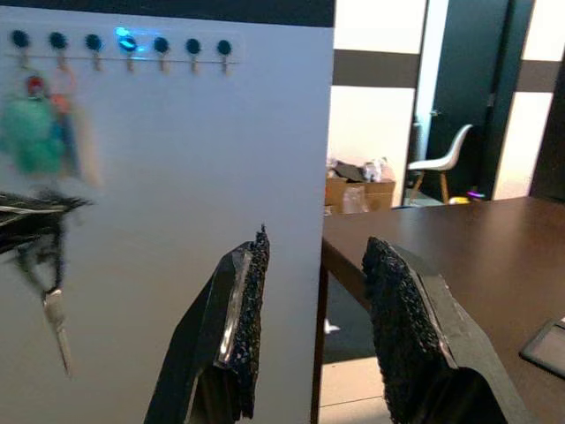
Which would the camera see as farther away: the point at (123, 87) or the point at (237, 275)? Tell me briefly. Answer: The point at (123, 87) is deeper.
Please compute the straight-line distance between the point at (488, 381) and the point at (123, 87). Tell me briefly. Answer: I get 555 millimeters.
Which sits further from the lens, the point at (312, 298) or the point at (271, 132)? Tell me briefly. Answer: The point at (312, 298) is the more distant one.
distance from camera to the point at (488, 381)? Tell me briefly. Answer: I'd estimate 64 millimeters.
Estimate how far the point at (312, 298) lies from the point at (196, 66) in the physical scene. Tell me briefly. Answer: Roughly 458 millimeters in a straight line.
